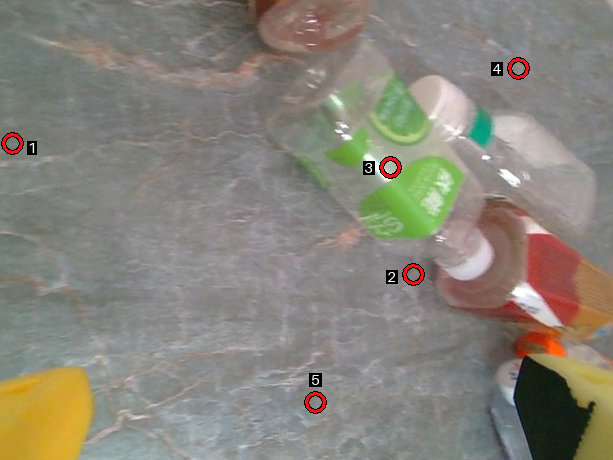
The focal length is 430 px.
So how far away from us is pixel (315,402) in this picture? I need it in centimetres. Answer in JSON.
{"answer_cm": 25.4}
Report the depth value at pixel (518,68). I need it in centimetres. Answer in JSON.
{"answer_cm": 36.5}
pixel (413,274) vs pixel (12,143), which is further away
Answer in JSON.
{"answer": "pixel (413,274)"}
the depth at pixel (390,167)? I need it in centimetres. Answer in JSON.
{"answer_cm": 20.7}
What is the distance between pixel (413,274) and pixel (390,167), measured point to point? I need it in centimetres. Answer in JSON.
{"answer_cm": 11.3}
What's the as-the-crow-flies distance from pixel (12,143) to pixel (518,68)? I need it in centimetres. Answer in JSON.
{"answer_cm": 37.1}
